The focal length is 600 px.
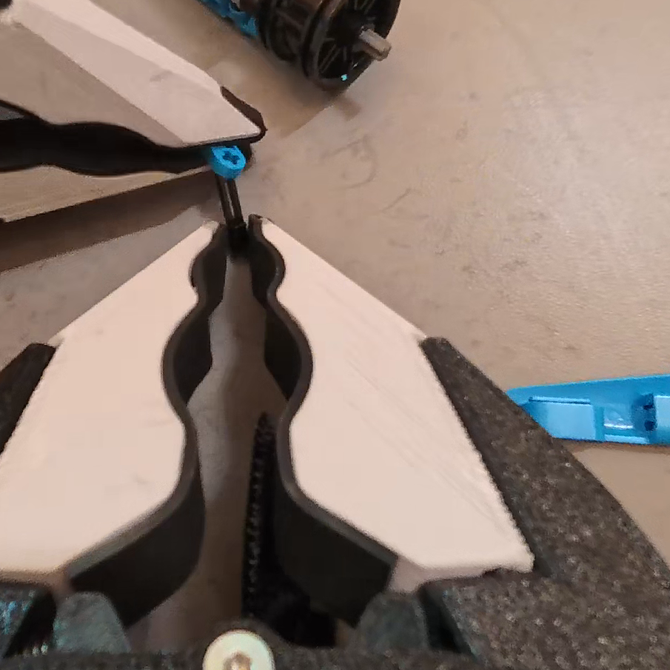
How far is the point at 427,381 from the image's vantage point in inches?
3.61

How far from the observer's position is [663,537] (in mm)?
139

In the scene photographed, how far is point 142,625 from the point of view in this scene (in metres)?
0.14

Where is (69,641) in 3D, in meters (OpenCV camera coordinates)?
(-0.026, 0.029, 0.056)

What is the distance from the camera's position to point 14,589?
6.0 cm

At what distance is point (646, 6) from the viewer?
0.15 meters

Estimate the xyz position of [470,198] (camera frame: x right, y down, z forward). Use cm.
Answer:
(3.1, -3.5, 15.0)

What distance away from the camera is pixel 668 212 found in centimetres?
14.7

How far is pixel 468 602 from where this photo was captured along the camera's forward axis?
0.215ft

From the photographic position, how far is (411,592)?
6.7cm

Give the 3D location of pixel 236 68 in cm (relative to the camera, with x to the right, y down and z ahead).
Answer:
(-2.9, -7.6, 15.8)

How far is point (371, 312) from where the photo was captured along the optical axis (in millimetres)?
104
